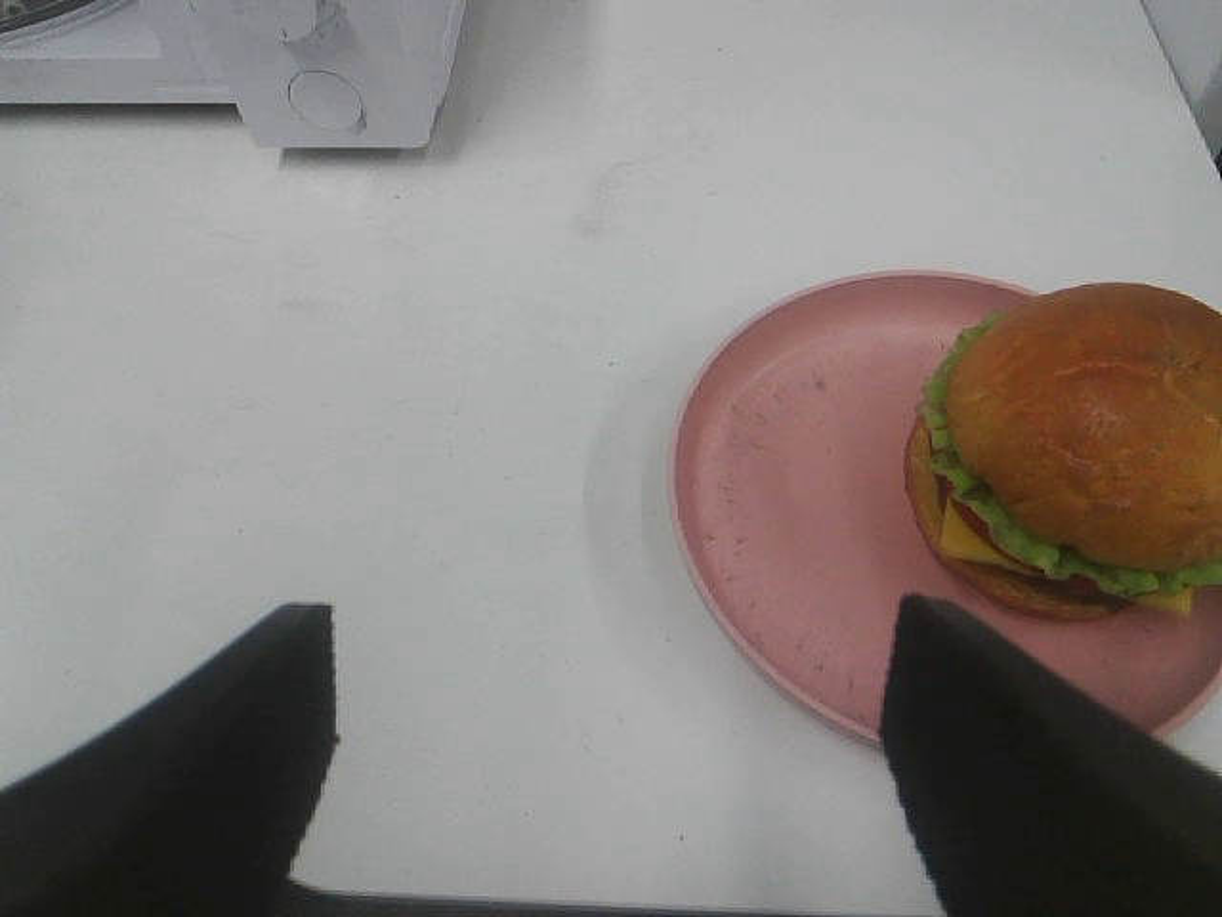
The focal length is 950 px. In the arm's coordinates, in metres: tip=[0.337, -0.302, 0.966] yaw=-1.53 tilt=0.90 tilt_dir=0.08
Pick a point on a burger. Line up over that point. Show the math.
Burger: pixel (1079, 449)
Going straight down, the gripper lands at: (624, 870)
Error right in the picture ≈ 0.137 m
Error up in the picture ≈ 0.103 m
Picture right, in the arm's axes = (cos(yaw), sin(yaw)) = (cos(-1.53), sin(-1.53)) = (0.041, -0.999)
Picture up, in the arm's axes = (-sin(yaw), cos(yaw)) = (0.999, 0.041)
Move = error right × picture right + error up × picture up = 0.137 × (0.041, -0.999) + 0.103 × (0.999, 0.041) = (0.109, -0.133) m
Target = tip + move = (0.337, -0.302) + (0.109, -0.133) = (0.446, -0.435) m
Length of the move = √(0.109² + (-0.133)²) = 0.172 m
Lined up before the move (within 0.02 m)? 0.172 ≥ 0.02, so no
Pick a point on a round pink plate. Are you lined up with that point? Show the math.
Round pink plate: pixel (802, 518)
Going straight down, the gripper lands at: (624, 870)
Error right in the picture ≈ 0.073 m
Error up in the picture ≈ 0.126 m
Picture right, in the arm's axes = (cos(yaw), sin(yaw)) = (cos(-1.53), sin(-1.53)) = (0.041, -0.999)
Picture up, in the arm's axes = (-sin(yaw), cos(yaw)) = (0.999, 0.041)
Move = error right × picture right + error up × picture up = 0.073 × (0.041, -0.999) + 0.126 × (0.999, 0.041) = (0.129, -0.068) m
Target = tip + move = (0.337, -0.302) + (0.129, -0.068) = (0.466, -0.370) m
Length of the move = √(0.129² + (-0.068)²) = 0.146 m
Lined up (within 0.02 m)? 0.146 ≥ 0.02, so no
